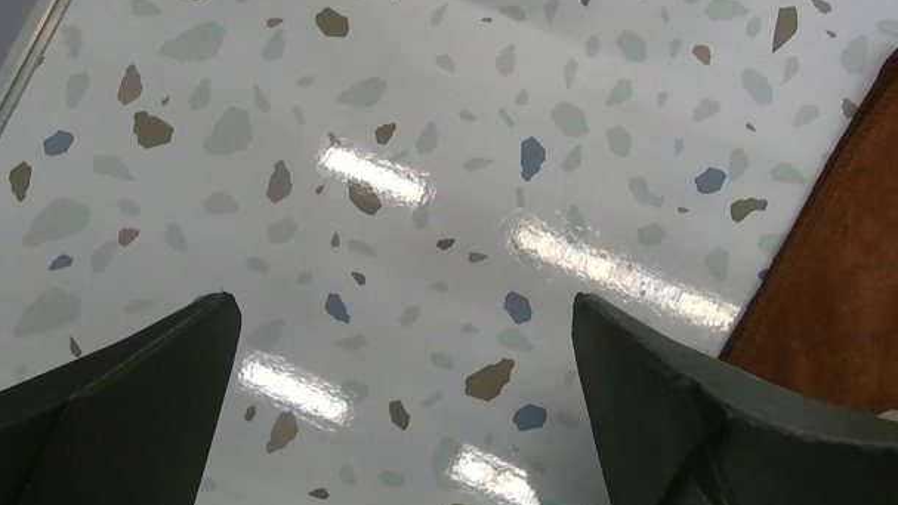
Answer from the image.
How big is the gap between the gripper tips and the dark brown towel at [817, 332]? Roughly is fine.
Answer: 9 inches
